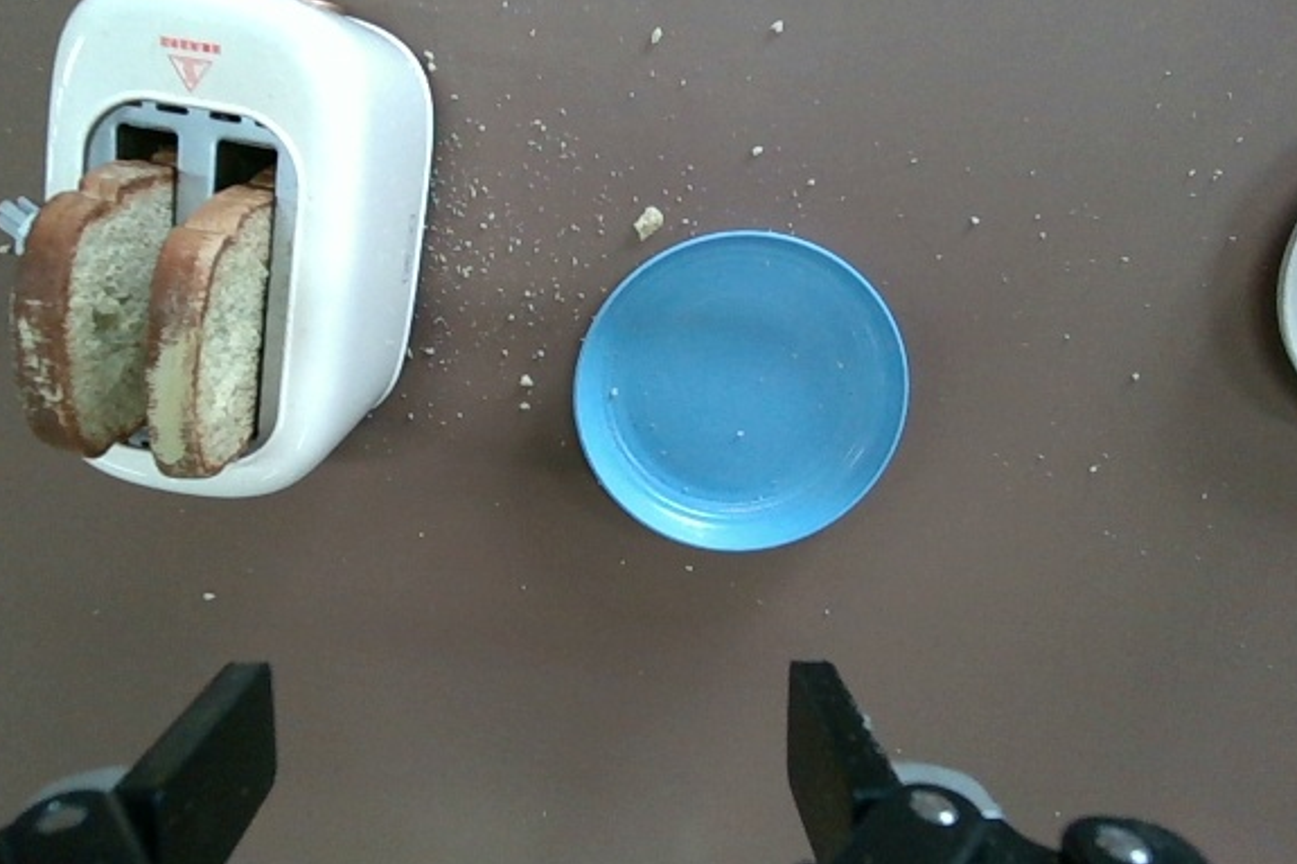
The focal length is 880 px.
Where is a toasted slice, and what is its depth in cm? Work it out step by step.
Location: (93, 244)
Endpoints: (65, 447), (105, 165)
Apparent span = √((105 − 65)² + (447 − 165)²) = 285 px
Physical span ≈ 10.6 cm
Depth = focal length × physical span ÷ apparent span = 880 × 10.6 ÷ 285 = 32.7 cm
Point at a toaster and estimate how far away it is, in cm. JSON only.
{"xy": [244, 80], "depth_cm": 34.4}
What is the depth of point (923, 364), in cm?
53.5
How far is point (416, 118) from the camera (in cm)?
45.4
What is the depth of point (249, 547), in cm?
56.8
